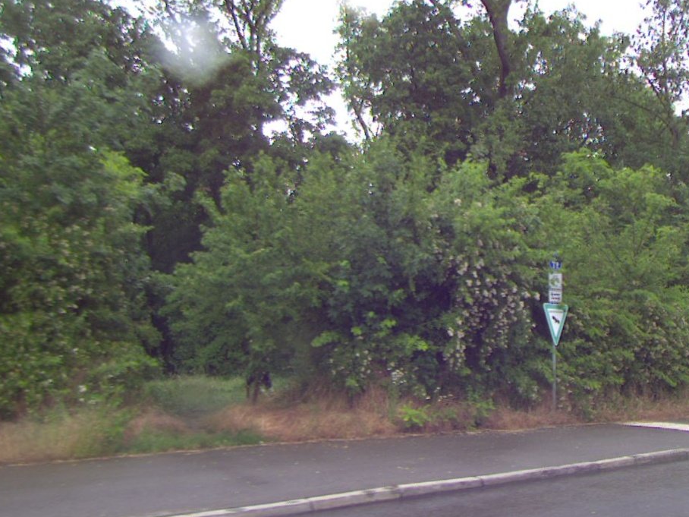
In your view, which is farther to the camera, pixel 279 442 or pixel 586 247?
pixel 586 247

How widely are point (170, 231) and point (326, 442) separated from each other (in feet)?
66.8

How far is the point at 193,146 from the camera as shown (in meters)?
28.4

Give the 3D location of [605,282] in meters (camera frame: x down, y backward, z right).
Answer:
(0.50, -15.88, 5.69)

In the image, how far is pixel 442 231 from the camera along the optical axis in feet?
41.7

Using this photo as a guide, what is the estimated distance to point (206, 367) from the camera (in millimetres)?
28858

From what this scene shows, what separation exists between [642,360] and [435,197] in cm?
610

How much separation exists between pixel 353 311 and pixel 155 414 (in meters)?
3.54

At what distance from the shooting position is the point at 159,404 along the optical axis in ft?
42.1

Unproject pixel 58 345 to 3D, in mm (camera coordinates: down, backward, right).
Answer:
(1268, -11504, -4231)

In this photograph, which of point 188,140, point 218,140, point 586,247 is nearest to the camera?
point 586,247

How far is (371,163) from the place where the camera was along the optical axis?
12.6 meters

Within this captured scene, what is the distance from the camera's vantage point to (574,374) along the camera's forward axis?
44.8 ft

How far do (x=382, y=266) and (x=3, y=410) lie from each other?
5.83 m

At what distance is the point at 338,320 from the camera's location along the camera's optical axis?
1263cm

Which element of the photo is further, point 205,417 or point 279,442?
point 205,417

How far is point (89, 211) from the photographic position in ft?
40.5

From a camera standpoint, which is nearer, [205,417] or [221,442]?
[221,442]

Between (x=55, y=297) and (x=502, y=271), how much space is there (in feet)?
22.8

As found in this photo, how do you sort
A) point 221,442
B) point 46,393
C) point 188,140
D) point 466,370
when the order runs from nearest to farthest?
point 221,442
point 46,393
point 466,370
point 188,140

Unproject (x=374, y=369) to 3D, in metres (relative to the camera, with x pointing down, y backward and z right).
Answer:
(1.79, -12.43, 0.52)

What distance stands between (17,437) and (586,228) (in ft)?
37.0

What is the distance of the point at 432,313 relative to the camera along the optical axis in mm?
12538
